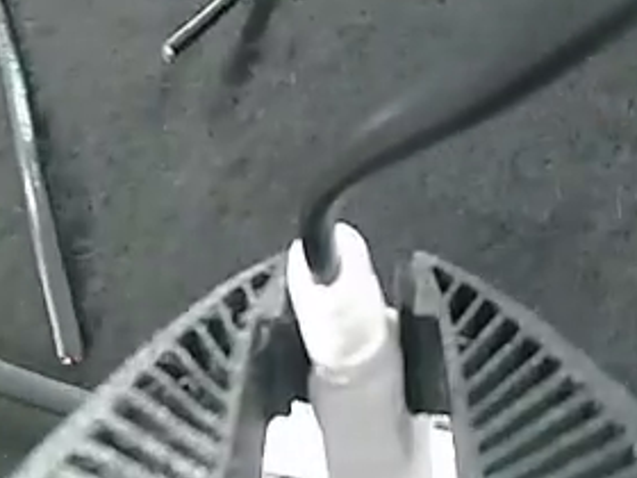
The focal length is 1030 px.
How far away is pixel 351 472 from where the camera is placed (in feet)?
0.416

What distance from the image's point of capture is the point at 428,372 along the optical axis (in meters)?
0.121

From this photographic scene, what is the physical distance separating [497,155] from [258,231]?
4.7 cm

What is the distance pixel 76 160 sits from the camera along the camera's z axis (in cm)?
22.0

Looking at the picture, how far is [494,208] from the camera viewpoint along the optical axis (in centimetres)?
18.2

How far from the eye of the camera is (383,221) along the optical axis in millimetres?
188

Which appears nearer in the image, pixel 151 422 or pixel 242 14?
pixel 151 422

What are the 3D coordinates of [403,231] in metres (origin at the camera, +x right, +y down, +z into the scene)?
(0.015, -0.001, 0.186)

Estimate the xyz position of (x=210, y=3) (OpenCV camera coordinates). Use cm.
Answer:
(-2.4, -5.2, 22.9)

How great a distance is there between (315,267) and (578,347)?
6.5 cm

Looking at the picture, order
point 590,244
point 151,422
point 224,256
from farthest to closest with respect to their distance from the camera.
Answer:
point 224,256, point 590,244, point 151,422

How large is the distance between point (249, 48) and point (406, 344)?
11.2cm

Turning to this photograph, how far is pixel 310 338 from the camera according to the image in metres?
0.121

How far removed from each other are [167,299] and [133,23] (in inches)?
2.82

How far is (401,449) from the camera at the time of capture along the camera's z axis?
0.409ft

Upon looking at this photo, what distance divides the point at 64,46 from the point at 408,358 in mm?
144

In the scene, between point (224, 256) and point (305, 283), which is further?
point (224, 256)

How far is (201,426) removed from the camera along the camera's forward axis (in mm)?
103

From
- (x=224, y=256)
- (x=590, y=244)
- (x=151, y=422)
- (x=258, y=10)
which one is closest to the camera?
(x=151, y=422)

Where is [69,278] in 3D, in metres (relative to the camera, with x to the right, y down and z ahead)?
(-0.047, 0.007, 0.206)

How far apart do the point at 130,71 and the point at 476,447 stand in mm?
150

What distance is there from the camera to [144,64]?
0.227 metres
